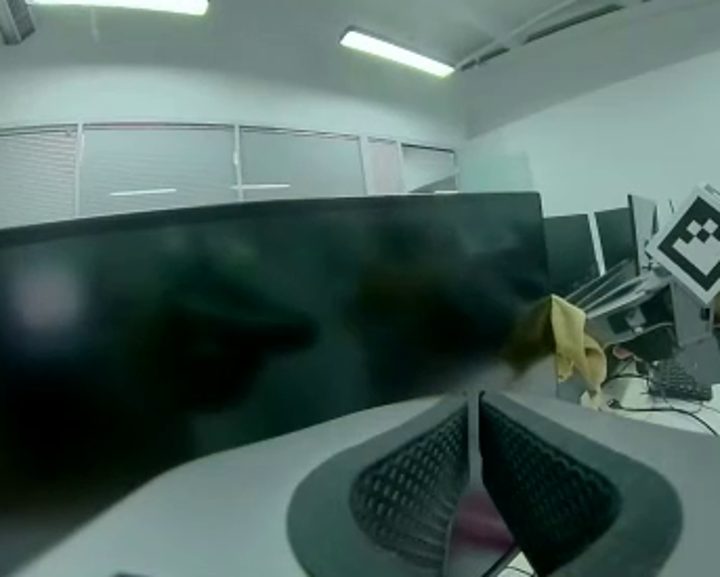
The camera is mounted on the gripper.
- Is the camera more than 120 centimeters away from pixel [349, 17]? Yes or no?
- Yes
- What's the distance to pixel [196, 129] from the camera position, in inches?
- 91.7 inches
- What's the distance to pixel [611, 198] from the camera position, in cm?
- 240.4 centimeters
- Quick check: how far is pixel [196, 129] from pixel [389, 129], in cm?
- 191.1 centimeters
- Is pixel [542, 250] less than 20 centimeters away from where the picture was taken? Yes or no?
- No
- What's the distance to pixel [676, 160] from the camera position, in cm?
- 177.3 centimeters
